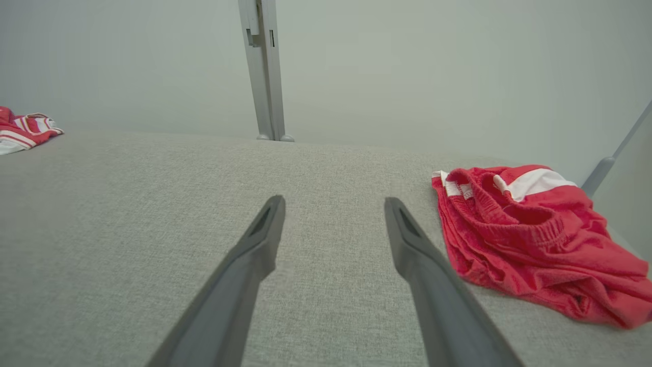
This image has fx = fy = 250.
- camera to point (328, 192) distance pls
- About 29 cm.
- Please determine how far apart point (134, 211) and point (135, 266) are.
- About 7 cm.
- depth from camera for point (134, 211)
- About 26 cm.
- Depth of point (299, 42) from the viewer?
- About 58 cm.
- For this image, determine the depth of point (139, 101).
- About 69 cm.
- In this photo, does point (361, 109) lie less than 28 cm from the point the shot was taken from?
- No.
